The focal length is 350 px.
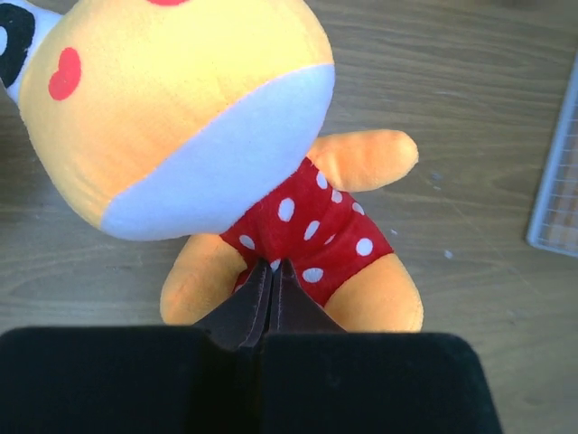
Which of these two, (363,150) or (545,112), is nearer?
(363,150)

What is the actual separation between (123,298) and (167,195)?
6.00 inches

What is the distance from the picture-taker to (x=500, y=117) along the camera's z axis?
0.940ft

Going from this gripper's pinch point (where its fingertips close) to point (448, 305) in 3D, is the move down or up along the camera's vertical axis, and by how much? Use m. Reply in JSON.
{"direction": "down", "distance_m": 0.053}

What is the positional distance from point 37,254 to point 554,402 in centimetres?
48.4

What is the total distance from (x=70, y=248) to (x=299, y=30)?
0.627ft

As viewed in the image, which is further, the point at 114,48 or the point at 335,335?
the point at 114,48

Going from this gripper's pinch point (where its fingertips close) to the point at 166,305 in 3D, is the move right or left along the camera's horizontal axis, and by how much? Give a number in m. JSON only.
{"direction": "left", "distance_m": 0.041}

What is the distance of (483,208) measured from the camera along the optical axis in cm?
29.6

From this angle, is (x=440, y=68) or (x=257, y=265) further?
(x=440, y=68)

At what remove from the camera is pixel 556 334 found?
34.9 cm

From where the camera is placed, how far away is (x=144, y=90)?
0.09 meters

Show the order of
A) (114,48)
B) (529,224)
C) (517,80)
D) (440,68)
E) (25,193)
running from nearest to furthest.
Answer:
(114,48) < (25,193) < (440,68) < (517,80) < (529,224)

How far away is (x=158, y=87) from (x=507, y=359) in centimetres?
38.1

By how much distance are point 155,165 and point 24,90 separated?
0.147ft

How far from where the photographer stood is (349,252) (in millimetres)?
147

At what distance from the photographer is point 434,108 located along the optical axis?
0.27m

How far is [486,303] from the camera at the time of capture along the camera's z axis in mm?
314

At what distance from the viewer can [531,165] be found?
304 millimetres

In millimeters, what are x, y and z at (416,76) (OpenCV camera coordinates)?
(92, -107, 259)

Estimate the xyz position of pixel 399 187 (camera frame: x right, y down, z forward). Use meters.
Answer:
(0.083, -0.026, 0.269)

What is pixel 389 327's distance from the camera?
0.14m

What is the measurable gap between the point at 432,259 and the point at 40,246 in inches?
10.89

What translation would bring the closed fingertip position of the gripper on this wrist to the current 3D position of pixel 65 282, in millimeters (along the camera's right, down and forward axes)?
(-131, 18, 63)

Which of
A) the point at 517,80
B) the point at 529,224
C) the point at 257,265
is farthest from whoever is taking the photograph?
the point at 529,224

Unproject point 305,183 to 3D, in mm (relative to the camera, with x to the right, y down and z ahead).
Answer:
(5, -14, 131)

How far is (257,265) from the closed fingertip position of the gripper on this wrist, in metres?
0.02
